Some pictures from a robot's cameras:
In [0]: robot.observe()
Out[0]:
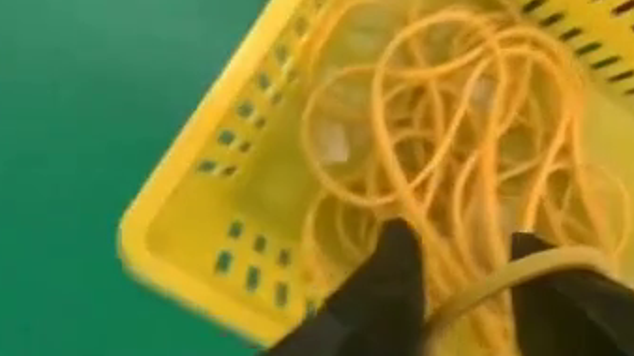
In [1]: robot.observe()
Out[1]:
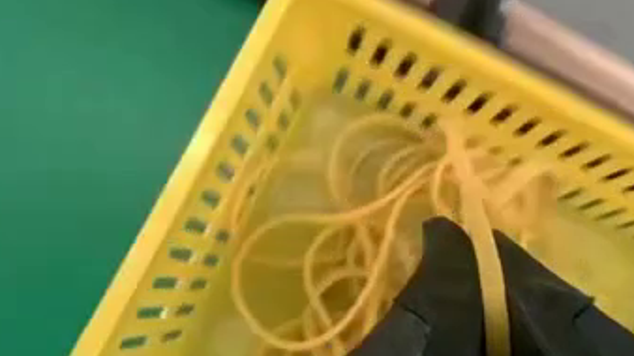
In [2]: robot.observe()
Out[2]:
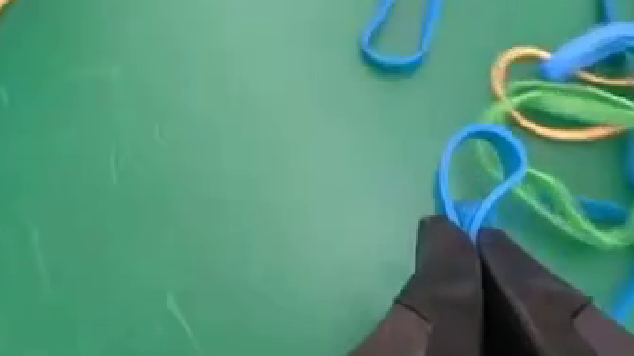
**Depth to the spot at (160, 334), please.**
174 mm.

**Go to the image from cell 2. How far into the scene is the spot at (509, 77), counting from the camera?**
202 mm.

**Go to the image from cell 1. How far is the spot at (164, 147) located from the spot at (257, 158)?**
40 mm.

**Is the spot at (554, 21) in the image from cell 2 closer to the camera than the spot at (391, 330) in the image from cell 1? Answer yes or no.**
No.

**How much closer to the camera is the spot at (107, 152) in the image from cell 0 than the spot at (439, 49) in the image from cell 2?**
40 mm.

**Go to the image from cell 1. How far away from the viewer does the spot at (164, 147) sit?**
187 mm.

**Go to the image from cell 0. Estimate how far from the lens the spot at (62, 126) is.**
165 mm.

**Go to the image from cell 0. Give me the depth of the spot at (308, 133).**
161 mm.

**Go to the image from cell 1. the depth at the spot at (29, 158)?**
186 mm.

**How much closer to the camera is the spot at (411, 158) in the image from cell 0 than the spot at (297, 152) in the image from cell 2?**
37 mm.

